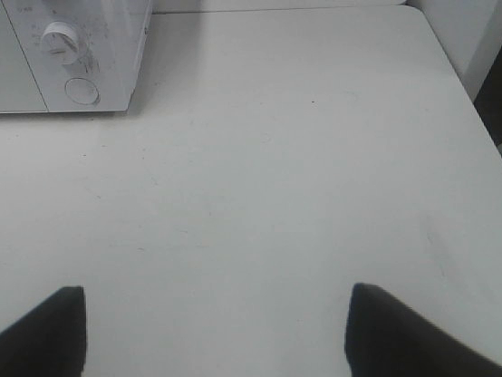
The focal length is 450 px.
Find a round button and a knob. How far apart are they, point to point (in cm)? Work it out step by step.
Round button: pixel (81, 90), depth: about 50.0 cm
Knob: pixel (62, 40), depth: about 43.4 cm
Offset across the image: about 3.1 cm
Depth offset = 50.0 - 43.4 = 6.6 cm
Total distance = sqrt(offset across the image^2 + depth offset^2) = sqrt(3.1^2 + 6.6^2) = 7.3 cm
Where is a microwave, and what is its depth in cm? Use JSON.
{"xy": [4, 56], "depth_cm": 47.0}
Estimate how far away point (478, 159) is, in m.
0.479
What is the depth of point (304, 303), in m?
0.383
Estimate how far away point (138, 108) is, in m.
0.552
